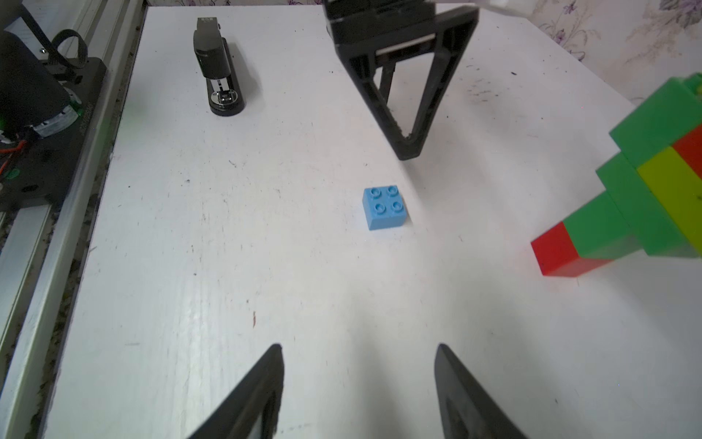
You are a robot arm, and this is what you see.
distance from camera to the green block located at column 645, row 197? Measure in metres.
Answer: 0.151
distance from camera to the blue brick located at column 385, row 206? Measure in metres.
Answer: 0.220
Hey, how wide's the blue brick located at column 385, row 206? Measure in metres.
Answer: 0.036
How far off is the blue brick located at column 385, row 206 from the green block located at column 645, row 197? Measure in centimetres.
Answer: 16.6
